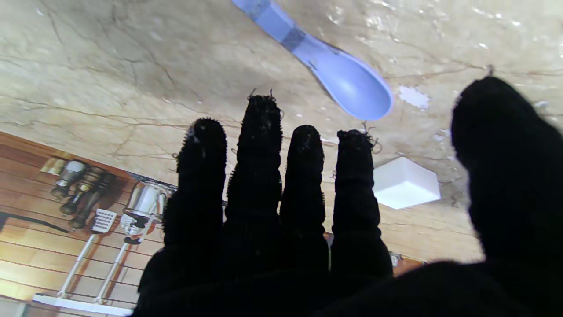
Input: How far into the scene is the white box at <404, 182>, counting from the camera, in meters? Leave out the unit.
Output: 0.236
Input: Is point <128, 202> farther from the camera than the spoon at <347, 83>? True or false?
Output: true
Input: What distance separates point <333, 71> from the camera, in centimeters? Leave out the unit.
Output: 15.8
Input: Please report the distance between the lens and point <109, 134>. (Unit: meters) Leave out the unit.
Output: 0.296
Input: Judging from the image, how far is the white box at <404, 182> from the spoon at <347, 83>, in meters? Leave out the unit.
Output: 0.129
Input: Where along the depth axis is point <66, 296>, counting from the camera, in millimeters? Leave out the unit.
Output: 399
